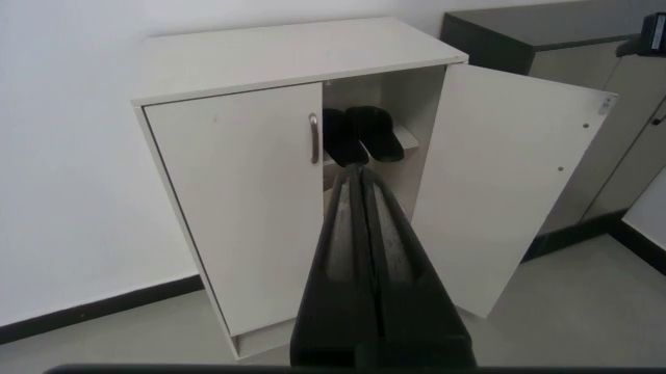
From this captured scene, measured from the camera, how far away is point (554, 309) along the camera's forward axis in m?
1.054

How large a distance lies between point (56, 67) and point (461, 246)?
853 mm

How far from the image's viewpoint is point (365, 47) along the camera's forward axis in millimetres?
548

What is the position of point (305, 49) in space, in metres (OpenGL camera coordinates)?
(-0.044, 0.223, -0.536)

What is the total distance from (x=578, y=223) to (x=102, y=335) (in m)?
1.490

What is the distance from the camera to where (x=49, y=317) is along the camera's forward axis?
2.970 ft

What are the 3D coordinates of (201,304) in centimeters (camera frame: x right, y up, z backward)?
(-38.9, -33.7, -100.3)

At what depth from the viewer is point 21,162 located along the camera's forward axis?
658 mm

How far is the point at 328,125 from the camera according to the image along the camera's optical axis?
0.709m

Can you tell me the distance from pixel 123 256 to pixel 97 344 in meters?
0.273

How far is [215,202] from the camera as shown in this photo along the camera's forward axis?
0.525m

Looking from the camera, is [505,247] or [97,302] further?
[97,302]

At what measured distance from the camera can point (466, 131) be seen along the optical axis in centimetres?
59.5

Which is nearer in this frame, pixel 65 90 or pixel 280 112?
pixel 280 112

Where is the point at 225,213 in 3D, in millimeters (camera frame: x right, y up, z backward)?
(-172, -36, -546)

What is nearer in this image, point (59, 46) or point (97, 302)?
point (59, 46)

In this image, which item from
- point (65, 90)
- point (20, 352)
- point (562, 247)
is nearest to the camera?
point (65, 90)

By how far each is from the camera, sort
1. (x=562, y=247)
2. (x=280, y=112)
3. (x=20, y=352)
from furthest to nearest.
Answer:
(x=562, y=247) → (x=20, y=352) → (x=280, y=112)

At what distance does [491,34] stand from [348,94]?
321mm

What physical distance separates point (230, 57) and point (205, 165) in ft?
0.543

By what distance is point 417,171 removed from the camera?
73.4 centimetres

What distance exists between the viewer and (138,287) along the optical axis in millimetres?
954

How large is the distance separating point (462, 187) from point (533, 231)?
15.2 cm
